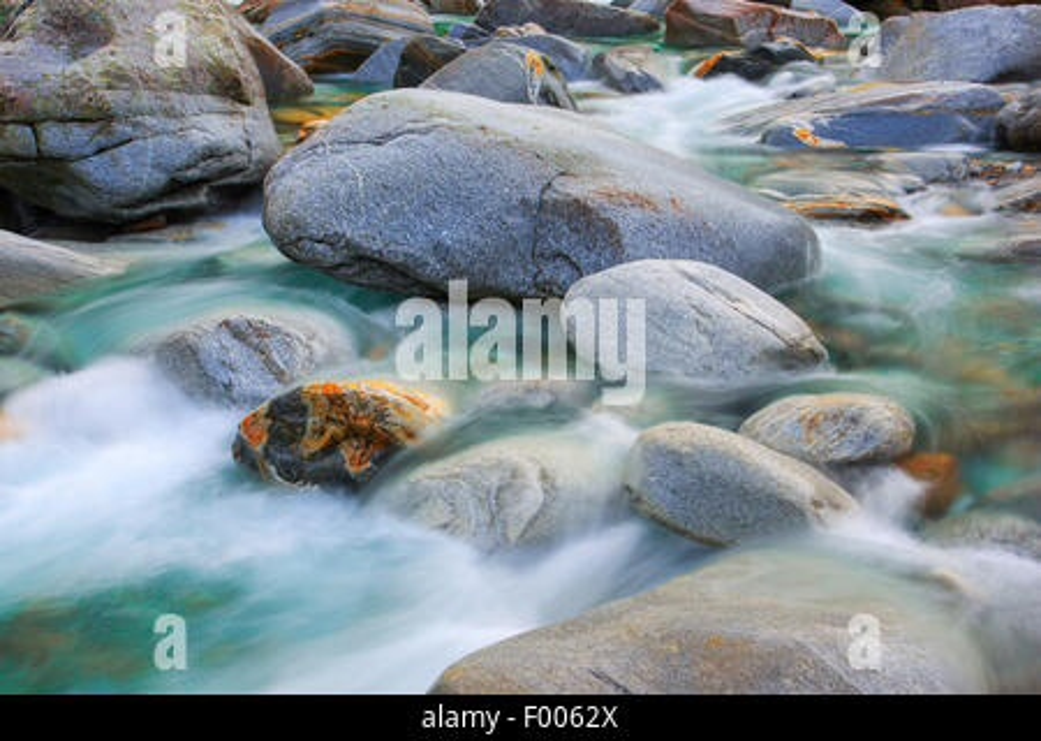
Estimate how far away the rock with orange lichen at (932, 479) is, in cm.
374.6
